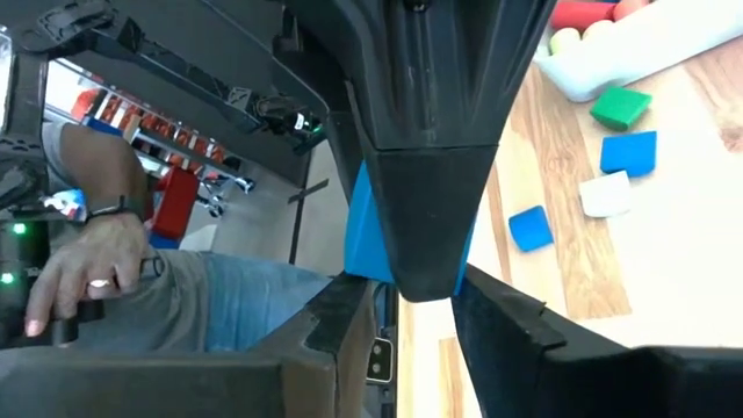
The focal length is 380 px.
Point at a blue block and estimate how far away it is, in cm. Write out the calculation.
Position in the image: (628, 150)
Endpoints: (628, 135), (628, 175)
Size in the image = 175 − 135 = 40 px
Physical size ≈ 3.4 cm
Distance = focal length × physical size / size in the image = 380 × 3.4 / 40 = 32.3 cm
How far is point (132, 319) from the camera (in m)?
0.636
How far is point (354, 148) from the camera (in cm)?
11.0
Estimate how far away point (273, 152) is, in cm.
241.0
